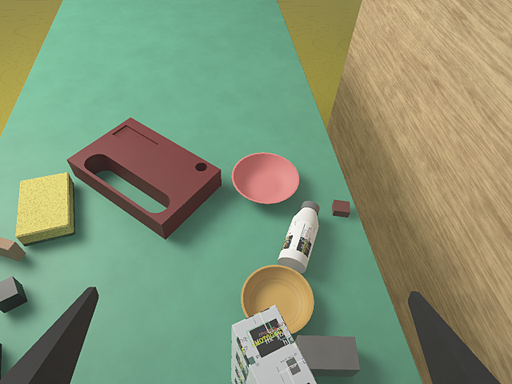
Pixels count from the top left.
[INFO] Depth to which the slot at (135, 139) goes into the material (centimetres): 0.4
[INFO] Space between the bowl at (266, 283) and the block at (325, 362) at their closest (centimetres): 0.7
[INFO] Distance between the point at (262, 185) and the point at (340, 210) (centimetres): 14.4
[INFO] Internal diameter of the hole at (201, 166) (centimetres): 2.0
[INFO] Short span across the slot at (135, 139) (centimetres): 3.3
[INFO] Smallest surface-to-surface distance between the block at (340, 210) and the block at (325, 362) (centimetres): 21.1
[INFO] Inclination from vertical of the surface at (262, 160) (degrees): 39
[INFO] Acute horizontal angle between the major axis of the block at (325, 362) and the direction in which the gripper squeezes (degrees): 0
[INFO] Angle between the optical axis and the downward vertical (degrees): 39
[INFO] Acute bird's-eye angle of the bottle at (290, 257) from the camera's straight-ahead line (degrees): 16
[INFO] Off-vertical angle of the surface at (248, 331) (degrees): 90
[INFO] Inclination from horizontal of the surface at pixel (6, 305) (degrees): 90
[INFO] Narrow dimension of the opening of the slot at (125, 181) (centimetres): 4.0
